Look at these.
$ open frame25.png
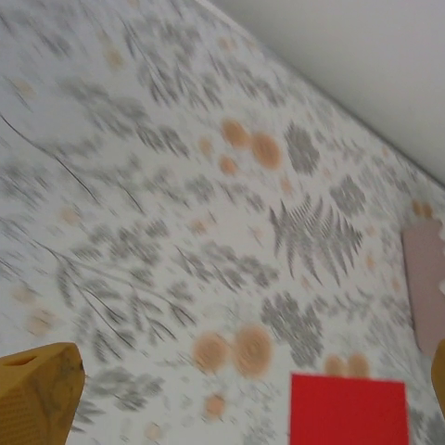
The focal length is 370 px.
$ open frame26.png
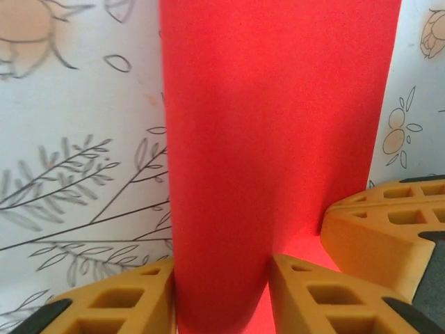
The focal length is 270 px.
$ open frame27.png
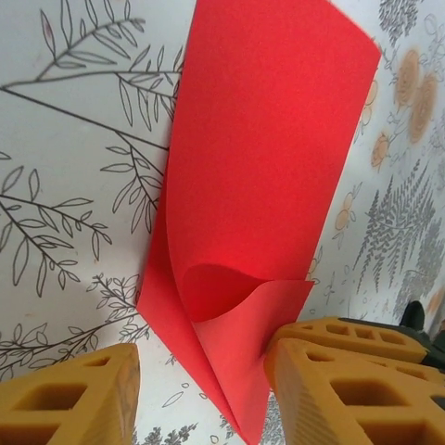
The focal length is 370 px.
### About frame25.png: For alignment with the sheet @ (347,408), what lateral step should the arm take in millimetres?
Right 94 mm.

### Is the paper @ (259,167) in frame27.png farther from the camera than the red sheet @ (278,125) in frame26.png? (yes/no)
Yes.

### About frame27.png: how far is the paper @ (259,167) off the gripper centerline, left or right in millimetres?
Right 18 mm.

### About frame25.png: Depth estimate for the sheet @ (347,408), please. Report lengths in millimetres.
358 mm.

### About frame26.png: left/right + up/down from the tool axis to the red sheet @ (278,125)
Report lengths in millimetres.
Right 16 mm, up 47 mm.

